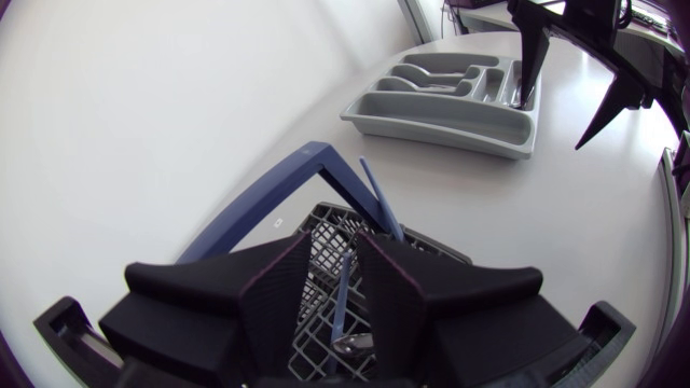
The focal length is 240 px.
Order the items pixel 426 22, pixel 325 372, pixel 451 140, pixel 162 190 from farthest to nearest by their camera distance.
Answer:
pixel 426 22, pixel 162 190, pixel 451 140, pixel 325 372

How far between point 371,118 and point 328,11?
58.8cm

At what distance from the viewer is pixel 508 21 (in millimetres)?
606

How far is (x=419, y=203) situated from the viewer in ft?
1.044

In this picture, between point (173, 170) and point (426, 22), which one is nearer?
point (173, 170)

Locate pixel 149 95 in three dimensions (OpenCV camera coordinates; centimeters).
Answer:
(-45.1, -19.6, 44.5)

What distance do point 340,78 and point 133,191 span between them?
29.65 inches

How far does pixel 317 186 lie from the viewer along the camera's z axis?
454 millimetres

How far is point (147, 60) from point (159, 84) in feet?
0.244

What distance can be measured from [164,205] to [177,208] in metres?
0.038

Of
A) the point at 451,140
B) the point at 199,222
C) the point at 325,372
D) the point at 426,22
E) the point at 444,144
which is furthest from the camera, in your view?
the point at 426,22

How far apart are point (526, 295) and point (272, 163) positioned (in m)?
0.617

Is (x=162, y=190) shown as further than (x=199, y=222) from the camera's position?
No

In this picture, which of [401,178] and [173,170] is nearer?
[401,178]

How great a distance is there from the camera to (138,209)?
470 mm

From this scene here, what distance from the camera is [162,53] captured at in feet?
1.439

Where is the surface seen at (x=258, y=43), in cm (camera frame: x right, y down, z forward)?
(-22.1, -38.2, 60.8)

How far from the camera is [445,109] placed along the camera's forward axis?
0.383m

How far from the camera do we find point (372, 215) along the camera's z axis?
0.152 m

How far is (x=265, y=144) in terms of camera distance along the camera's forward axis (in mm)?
697

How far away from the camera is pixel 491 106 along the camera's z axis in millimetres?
312

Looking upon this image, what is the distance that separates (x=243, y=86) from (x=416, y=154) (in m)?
0.497

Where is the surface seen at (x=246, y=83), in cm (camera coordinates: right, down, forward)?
(-24.7, -25.8, 61.7)
